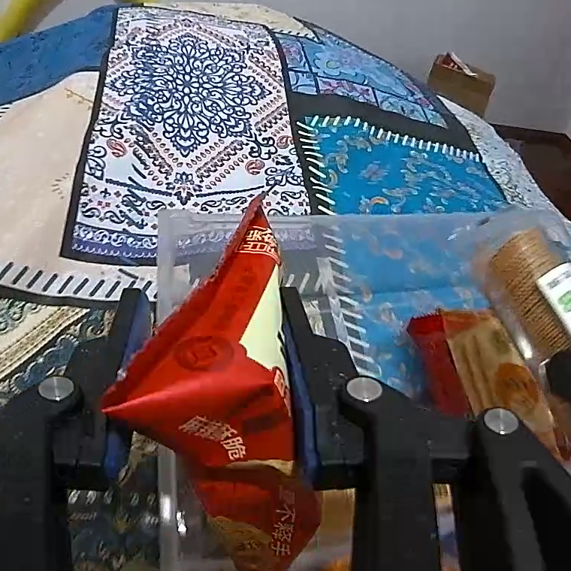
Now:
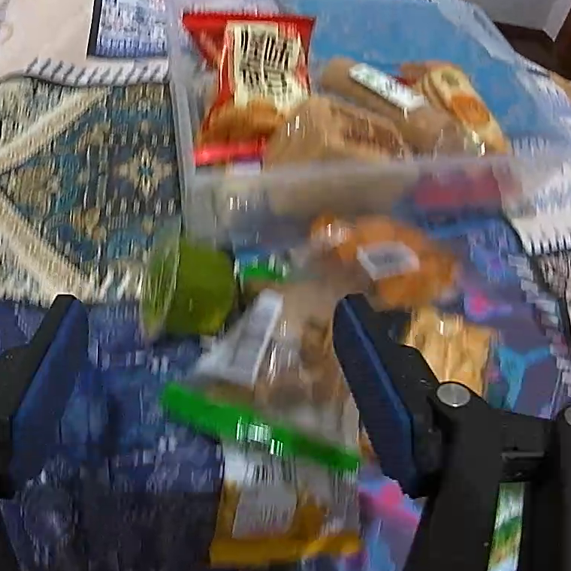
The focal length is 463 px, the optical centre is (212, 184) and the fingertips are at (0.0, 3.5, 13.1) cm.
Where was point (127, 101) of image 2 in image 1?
[105, 334]
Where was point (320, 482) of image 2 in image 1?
out of view
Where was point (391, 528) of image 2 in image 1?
out of view
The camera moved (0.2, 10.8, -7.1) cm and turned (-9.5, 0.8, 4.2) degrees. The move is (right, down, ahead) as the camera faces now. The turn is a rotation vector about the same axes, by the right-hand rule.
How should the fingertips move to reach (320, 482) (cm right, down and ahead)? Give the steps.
Same point in image 1: out of view, so can't triangulate
Estimated depth ≈ 14.8 cm
Right of the camera ≈ 4.1 cm
Down from the camera ≈ 11.5 cm
Offset = (right, down, depth) - fingertips = (4.1, 11.5, 14.8) - (0.0, 3.5, 13.1) = (4.1, 8.0, 1.7) cm
Would the fingertips close on that exact spot? no
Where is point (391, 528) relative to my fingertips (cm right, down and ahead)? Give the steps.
Same point in image 1: out of view, so can't triangulate
Estimated depth ≈ 14.9 cm
Right of the camera ≈ 7.8 cm
Down from the camera ≈ 15.0 cm
Offset = (right, down, depth) - fingertips = (7.8, 15.0, 14.9) - (0.0, 3.5, 13.1) = (7.8, 11.5, 1.8) cm
Would the fingertips close on that exact spot? no
